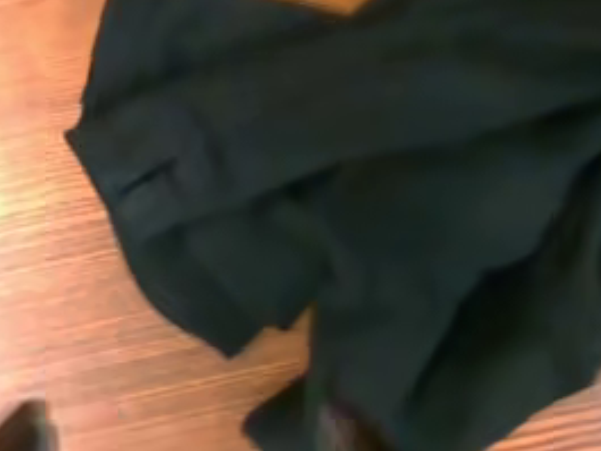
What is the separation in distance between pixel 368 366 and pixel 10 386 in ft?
0.518

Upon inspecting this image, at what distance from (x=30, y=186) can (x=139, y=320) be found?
0.077m

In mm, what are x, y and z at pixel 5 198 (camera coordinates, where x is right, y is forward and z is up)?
(-132, 315, 12)

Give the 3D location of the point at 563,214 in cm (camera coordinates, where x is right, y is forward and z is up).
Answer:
(11.2, 33.8, 0.6)

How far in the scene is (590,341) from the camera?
34.3 cm

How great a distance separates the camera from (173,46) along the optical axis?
0.322 meters

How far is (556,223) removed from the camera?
33.9cm

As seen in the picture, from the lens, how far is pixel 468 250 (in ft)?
1.102

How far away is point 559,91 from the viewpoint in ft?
1.061

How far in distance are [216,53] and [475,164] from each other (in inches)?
4.81

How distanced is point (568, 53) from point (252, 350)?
18.4 cm

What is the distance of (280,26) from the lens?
32.8cm

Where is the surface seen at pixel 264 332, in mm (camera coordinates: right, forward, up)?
(-17, 331, -47)

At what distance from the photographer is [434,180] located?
0.328 metres

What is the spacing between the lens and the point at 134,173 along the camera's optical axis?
0.305 meters

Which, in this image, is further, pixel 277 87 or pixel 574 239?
pixel 574 239

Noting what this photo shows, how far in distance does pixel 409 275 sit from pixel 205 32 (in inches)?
5.53

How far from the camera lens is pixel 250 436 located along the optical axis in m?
0.330

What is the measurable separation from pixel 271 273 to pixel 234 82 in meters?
0.085
